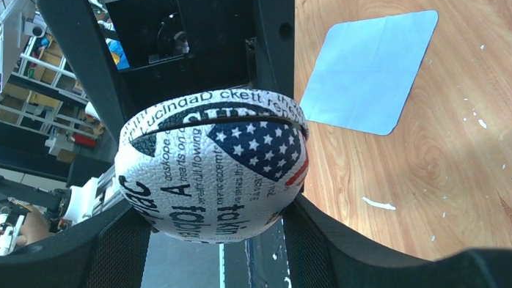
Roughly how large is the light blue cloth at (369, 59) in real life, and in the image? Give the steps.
Actual span ~ 13.4 cm
Endpoints: (343, 127), (386, 17)
Span in the image = sqrt((386 - 343)**2 + (127 - 17)**2) = 118 px
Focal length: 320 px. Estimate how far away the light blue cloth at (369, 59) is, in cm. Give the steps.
Depth = focal length * actual span / span in the image = 320 * 13.4 / 118 = 36.3 cm
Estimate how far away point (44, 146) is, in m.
4.261
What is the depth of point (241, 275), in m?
0.413
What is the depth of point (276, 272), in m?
0.373
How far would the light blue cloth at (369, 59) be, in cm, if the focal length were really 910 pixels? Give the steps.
Depth = focal length * actual span / span in the image = 910 * 13.4 / 118 = 103.3 cm
